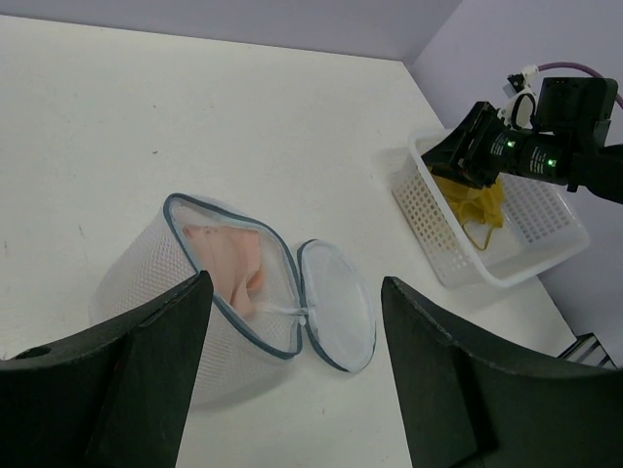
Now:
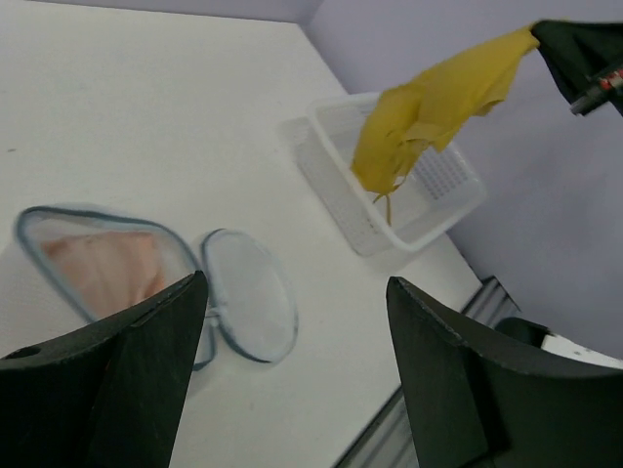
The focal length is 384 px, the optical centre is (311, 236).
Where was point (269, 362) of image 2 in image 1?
[348, 372]
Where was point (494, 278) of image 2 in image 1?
[593, 336]
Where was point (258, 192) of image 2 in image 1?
[351, 212]
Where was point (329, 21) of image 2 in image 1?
[434, 60]
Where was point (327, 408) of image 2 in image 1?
[396, 432]
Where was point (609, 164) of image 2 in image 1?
out of view
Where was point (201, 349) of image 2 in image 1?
[288, 343]
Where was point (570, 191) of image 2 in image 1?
out of view
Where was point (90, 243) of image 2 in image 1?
[208, 233]
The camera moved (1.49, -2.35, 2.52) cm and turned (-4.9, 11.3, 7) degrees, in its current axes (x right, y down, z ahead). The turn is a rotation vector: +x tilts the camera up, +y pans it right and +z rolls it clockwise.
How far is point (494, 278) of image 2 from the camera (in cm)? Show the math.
In image 1: (593, 336)
Lens distortion: small
With the camera's turn undone = (593, 336) rotated by (4.9, -11.3, -7) degrees = (494, 266)
Parallax in y = 266 - 278 = -12 px
Pixels from centre = 266 - 236 = 30 px
Depth = (focal length * move down - pixels from centre * move ahead) / parallax = (384 * (-2.35) - 30 * 2.52) / (-12) = (-902.4 - 75.6) / (-12) = -978 / (-12) = 81.5 cm
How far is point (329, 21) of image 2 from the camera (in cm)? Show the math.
In image 1: (434, 60)
Lens distortion: small
With the camera's turn undone = (434, 60) rotated by (4.9, -11.3, -7) degrees = (334, 17)
Parallax in x = 334 - 329 = 5 px, too small to triangulate
Estimated depth ≈ 85.1 cm
